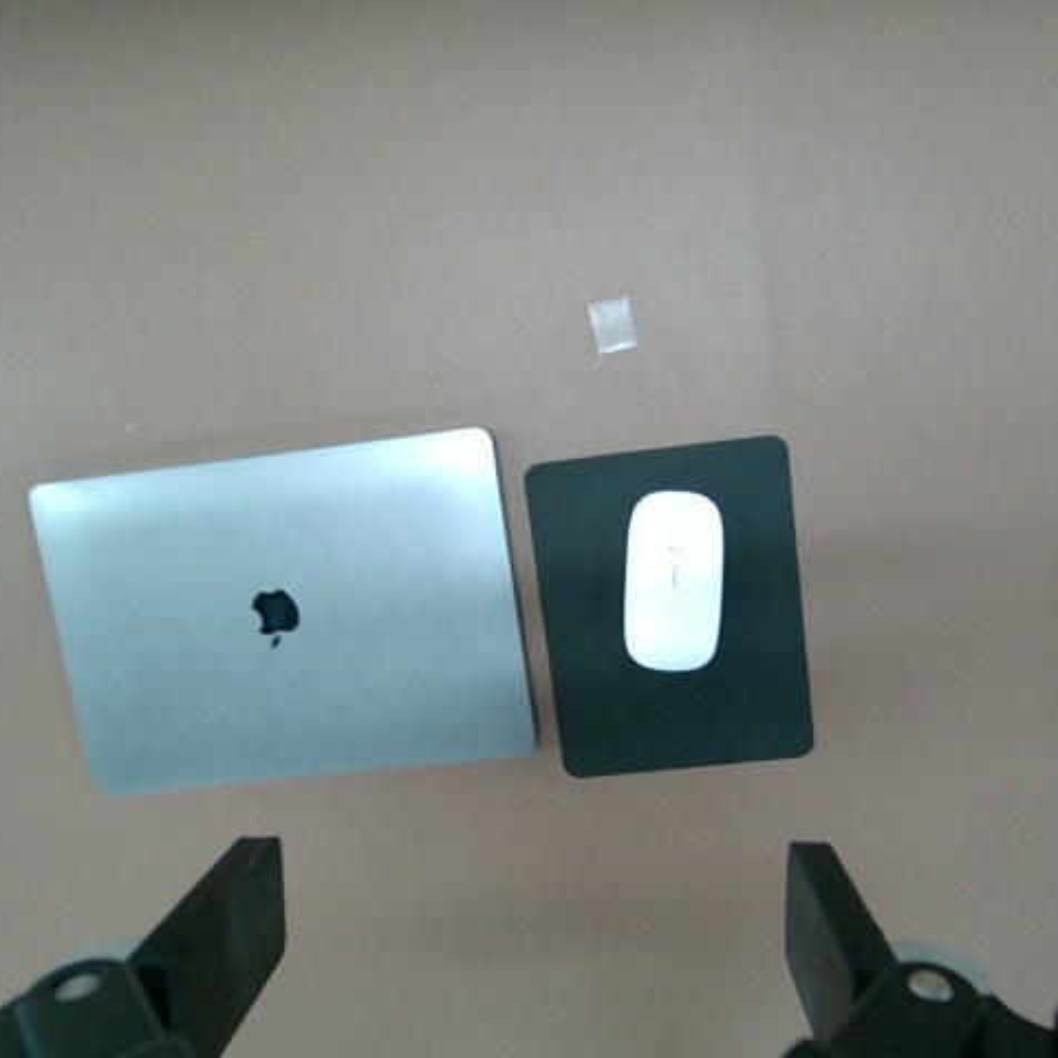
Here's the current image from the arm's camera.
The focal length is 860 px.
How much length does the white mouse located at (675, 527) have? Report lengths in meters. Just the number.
0.112
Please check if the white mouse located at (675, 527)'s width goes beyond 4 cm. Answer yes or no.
Yes.
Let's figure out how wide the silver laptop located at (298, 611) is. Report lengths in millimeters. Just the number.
212
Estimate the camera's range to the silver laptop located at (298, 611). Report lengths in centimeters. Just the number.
55.0
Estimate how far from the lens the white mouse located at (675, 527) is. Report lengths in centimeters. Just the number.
52.6
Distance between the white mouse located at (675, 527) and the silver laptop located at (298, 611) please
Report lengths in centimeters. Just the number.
24.7
